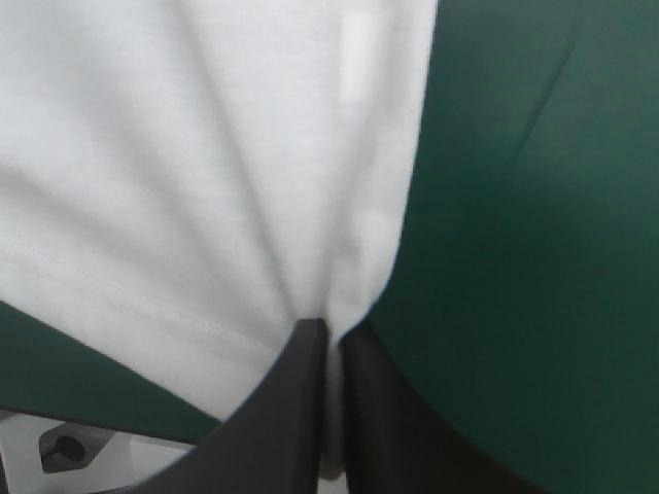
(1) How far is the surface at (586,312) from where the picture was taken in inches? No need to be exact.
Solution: Approximately 6 in.
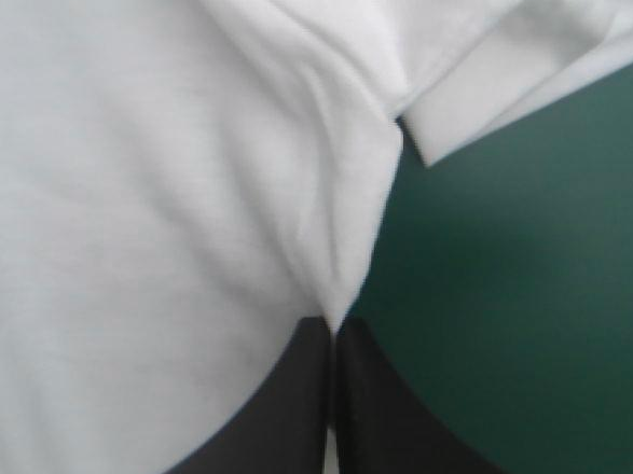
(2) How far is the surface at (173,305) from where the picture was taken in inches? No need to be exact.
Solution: Approximately 6 in.
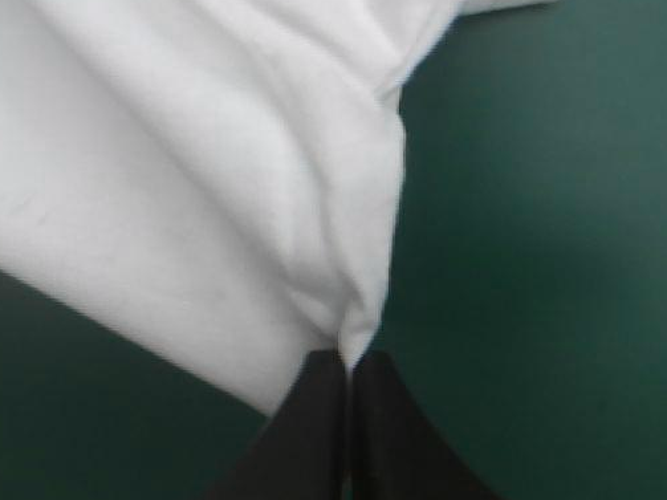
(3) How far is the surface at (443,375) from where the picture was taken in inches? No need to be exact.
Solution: Approximately 7 in.
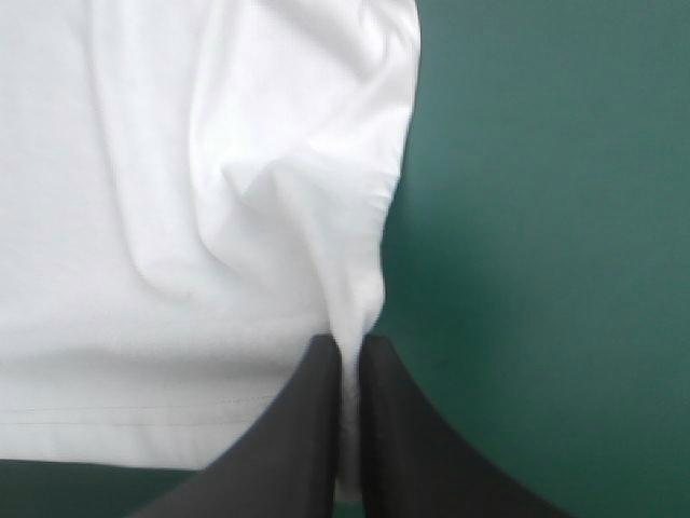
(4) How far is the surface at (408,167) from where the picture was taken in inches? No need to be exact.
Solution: Approximately 10 in.
